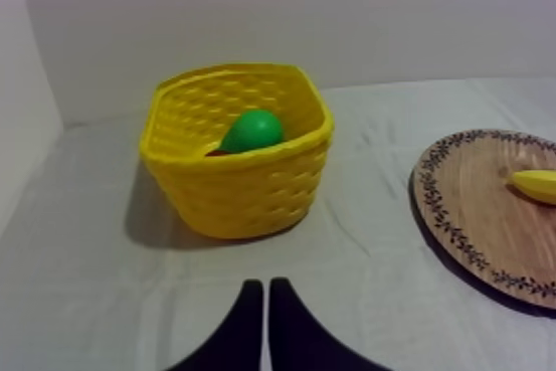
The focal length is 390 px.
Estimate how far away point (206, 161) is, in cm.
30.6
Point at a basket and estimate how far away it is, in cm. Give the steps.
Pixel: (240, 185)
Opposite edges: (139, 151), (328, 151)
Span in the image = 328 - 139 = 189 px
Physical span: about 16.9 cm
Depth = focal length * physical span / span in the image = 390 * 16.9 / 189 = 34.9 cm
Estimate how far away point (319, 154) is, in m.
0.342
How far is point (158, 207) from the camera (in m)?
0.446
